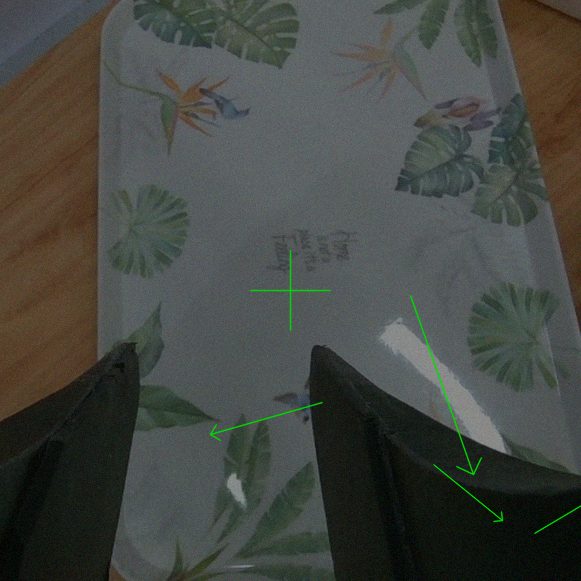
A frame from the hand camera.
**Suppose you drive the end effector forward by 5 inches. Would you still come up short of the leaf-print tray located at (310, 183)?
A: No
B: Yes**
B: Yes

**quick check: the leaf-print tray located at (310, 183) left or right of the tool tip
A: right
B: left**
A: right

